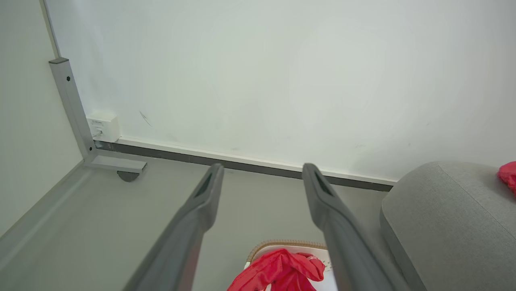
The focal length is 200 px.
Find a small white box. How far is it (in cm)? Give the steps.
Position in the image: (102, 120)
Edges: (100, 112), (108, 142)
Apparent size = √((108 − 100)² + (142 − 112)²) = 31 px
Actual size ≈ 11.0 cm
Distance from the camera = focal length × actual size / apparent size = 200 × 11.0 / 31 = 71.0 cm
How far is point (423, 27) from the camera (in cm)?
55.3
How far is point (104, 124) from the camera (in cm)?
68.2
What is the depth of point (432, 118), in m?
0.721
